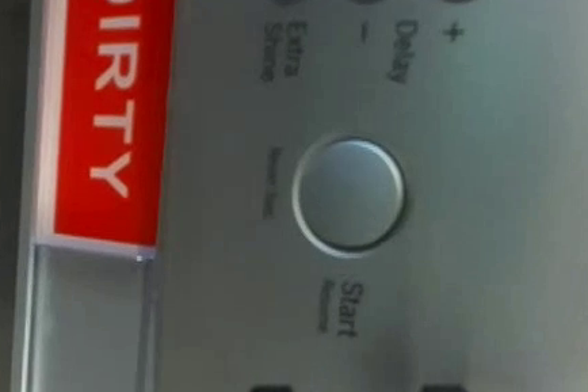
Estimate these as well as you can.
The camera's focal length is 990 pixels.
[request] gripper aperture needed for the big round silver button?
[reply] 23 mm
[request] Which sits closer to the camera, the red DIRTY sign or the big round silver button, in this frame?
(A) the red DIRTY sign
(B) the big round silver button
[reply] B
